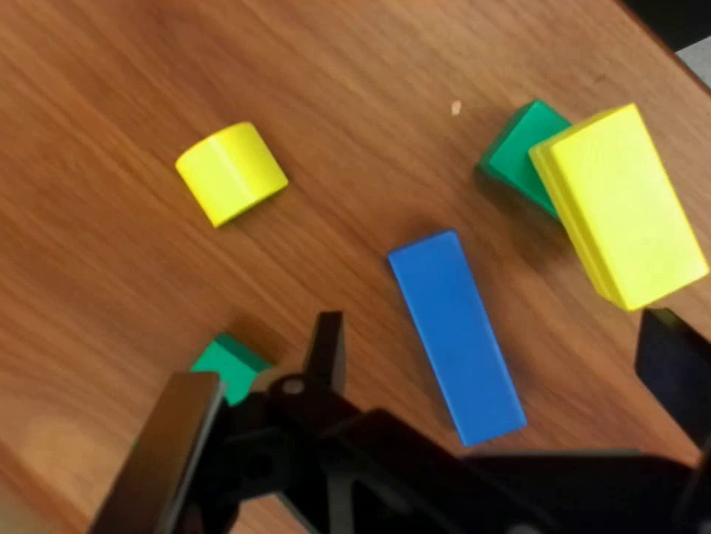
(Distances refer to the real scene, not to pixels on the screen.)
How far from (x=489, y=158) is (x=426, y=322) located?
7.2 cm

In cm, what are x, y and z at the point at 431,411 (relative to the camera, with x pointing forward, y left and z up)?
(24.7, -3.5, -6.7)

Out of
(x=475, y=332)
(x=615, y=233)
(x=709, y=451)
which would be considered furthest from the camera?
(x=475, y=332)

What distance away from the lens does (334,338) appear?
138 mm

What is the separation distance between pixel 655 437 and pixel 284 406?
8.20 inches

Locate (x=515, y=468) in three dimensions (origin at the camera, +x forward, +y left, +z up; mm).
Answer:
(89, -27, -34)

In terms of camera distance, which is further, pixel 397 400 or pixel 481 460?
pixel 397 400

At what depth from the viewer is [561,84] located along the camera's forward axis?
0.223 m

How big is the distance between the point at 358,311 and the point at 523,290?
75 millimetres

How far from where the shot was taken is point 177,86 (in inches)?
9.58

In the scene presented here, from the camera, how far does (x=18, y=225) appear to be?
258 mm

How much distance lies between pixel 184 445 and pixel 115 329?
0.179 metres

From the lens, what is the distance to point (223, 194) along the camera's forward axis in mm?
225

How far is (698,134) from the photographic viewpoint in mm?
222

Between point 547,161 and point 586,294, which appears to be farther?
point 586,294

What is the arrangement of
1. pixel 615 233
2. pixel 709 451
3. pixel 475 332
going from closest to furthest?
pixel 709 451
pixel 615 233
pixel 475 332

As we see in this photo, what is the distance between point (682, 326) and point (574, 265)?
0.097 meters

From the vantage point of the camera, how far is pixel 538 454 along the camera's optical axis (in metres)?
0.094

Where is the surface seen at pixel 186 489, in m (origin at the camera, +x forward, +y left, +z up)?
(0.088, 0.026, -0.035)

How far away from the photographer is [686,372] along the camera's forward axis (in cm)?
12.9

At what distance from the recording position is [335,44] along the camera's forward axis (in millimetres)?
233

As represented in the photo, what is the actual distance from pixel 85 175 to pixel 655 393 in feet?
0.795

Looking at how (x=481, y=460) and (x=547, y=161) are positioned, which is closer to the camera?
(x=481, y=460)
